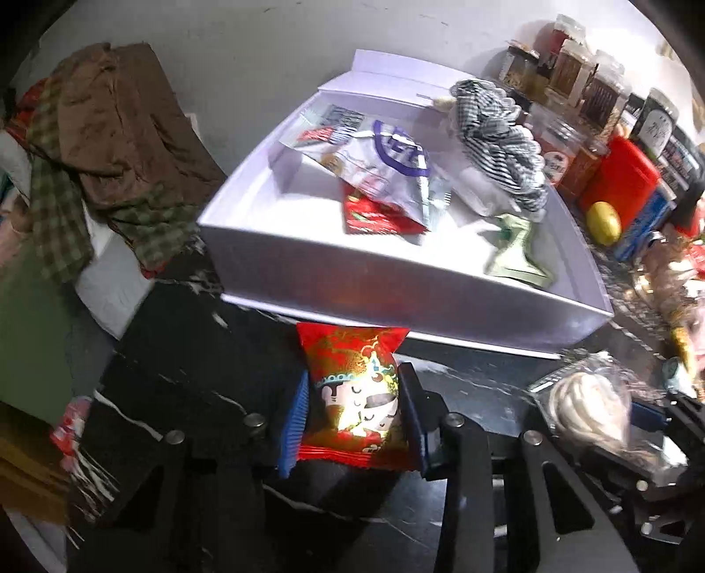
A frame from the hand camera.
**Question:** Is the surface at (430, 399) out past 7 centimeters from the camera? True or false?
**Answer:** true

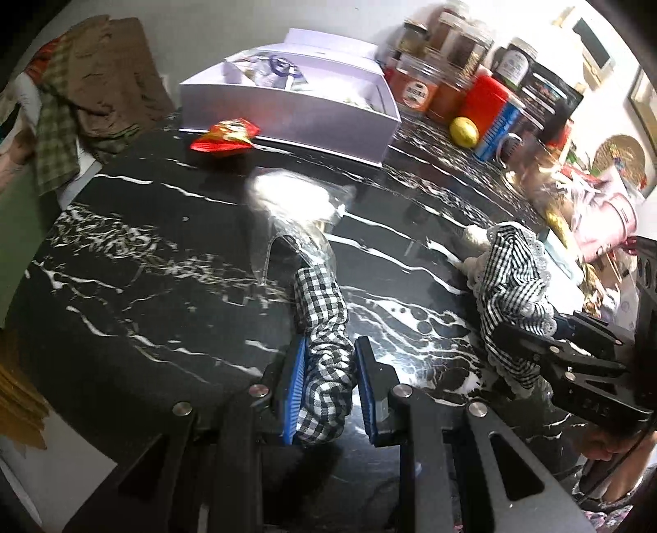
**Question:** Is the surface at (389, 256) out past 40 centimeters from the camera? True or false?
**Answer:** false

